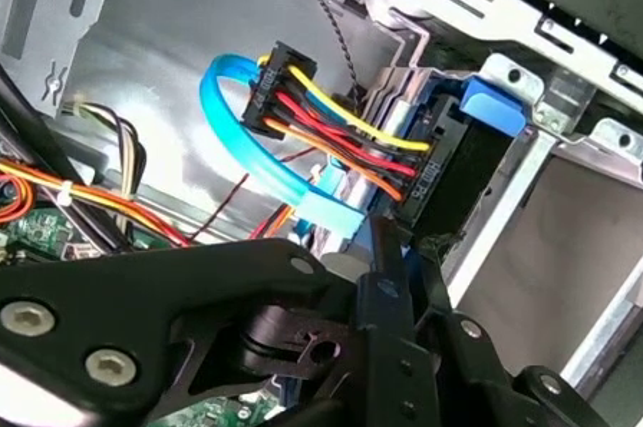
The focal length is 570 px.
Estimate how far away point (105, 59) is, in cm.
28.3
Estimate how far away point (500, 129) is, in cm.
15.4
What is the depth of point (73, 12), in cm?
22.2
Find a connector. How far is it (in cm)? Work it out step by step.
Pixel: (276, 75)
Endpoints: (258, 132), (297, 52)
Apparent size = √((297 − 258)² + (132 − 52)²) = 89 px
True size ≈ 2.3 cm
Distance = focal length × true size ÷ apparent size = 570 × 2.3 ÷ 89 = 14.7 cm
